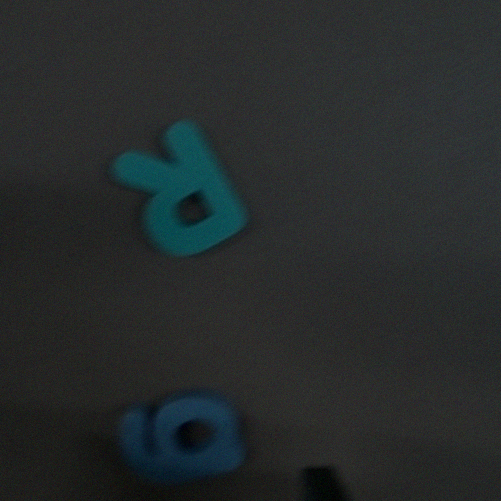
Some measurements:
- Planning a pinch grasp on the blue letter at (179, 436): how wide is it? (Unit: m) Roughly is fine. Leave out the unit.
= 0.03
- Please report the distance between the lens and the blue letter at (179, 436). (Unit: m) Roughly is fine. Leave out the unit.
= 0.19
